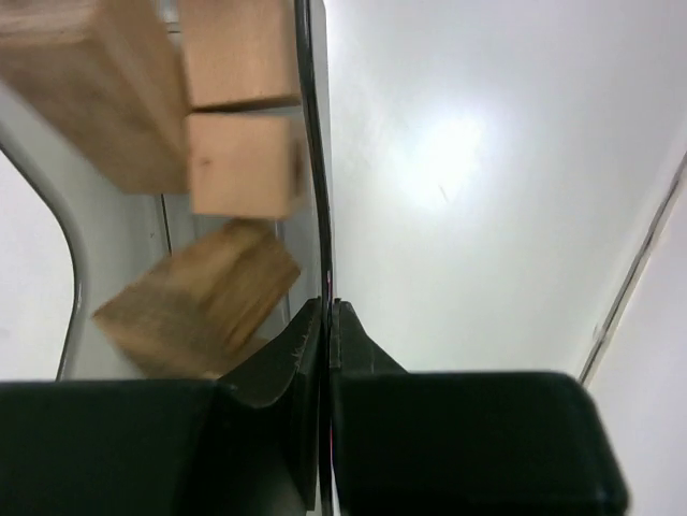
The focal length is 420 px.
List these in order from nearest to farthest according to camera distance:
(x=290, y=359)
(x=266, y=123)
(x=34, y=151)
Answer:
1. (x=290, y=359)
2. (x=266, y=123)
3. (x=34, y=151)

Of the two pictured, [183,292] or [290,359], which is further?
[183,292]

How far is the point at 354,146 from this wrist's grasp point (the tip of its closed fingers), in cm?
8.0

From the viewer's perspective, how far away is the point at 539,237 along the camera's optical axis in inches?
8.46

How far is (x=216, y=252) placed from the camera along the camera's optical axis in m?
0.14

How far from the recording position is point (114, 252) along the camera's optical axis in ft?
0.58

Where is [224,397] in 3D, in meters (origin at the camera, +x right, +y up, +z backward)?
(-0.012, -0.013, -0.040)

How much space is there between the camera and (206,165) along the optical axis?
0.13 m

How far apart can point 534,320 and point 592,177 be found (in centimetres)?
8.0

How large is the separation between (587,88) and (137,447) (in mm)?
241

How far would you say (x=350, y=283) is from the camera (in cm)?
20.0

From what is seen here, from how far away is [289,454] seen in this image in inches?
2.53

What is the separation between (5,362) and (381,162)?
7.26 inches

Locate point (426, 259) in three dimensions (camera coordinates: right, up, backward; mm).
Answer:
(39, -1, -205)

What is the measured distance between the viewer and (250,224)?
0.475 feet

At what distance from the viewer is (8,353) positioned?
0.18 meters

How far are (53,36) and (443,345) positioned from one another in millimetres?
193

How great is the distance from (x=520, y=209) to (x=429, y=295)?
0.06 metres

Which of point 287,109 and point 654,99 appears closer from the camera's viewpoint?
point 287,109

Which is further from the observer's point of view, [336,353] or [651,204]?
[651,204]

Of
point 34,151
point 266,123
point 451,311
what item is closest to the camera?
point 266,123

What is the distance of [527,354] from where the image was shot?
0.23 m

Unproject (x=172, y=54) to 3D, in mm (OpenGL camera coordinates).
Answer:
(-51, 60, -122)

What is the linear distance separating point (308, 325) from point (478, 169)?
12.9cm

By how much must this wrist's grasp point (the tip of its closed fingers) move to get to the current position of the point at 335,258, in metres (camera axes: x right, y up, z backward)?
(0.001, 0.018, -0.046)

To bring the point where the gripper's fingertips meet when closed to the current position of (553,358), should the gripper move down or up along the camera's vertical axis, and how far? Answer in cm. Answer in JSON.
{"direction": "down", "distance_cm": 3.6}

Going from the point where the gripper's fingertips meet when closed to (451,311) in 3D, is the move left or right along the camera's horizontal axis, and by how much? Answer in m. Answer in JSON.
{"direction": "right", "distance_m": 0.059}
